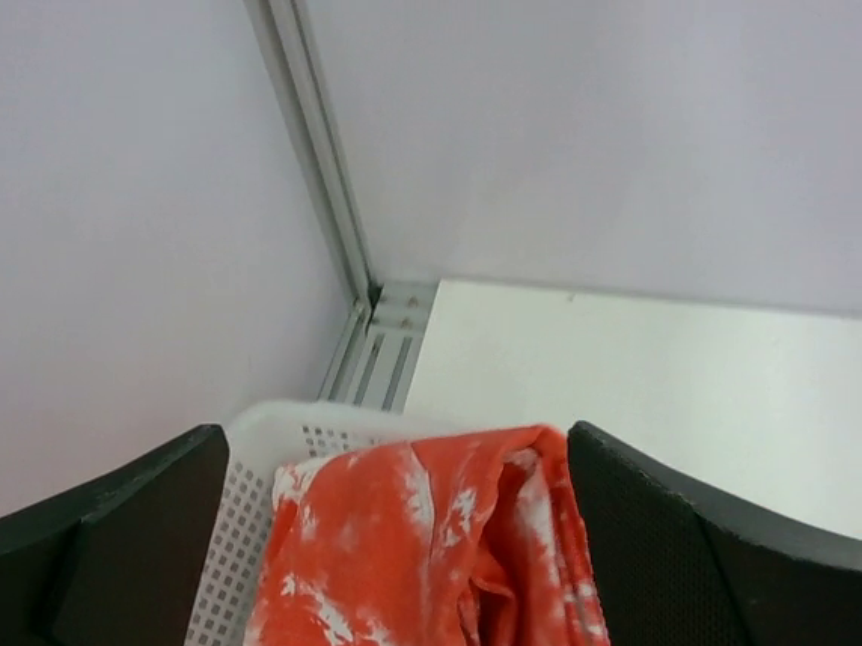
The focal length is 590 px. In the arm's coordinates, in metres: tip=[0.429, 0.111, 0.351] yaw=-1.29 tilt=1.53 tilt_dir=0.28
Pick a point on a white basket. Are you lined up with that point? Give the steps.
White basket: pixel (278, 432)
Going straight down, the gripper lands at: (446, 615)
Gap right in the picture ~ -0.127 m
Gap up in the picture ~ 0.158 m
Picture right, in the arm's axes = (cos(yaw), sin(yaw)) = (cos(-1.29), sin(-1.29)) = (0.277, -0.961)
Picture up, in the arm's axes = (-sin(yaw), cos(yaw)) = (0.961, 0.277)
Move = gap right * picture right + gap up * picture up = -0.127 * (0.277, -0.961) + 0.158 * (0.961, 0.277) = (0.117, 0.166) m
Target = tip + move = (0.429, 0.111) + (0.117, 0.166) = (0.546, 0.277) m
Length of the move = sqrt(0.117**2 + 0.166**2) = 0.203 m
Lined up (within 0.02 m)? 0.203 >= 0.02, so no
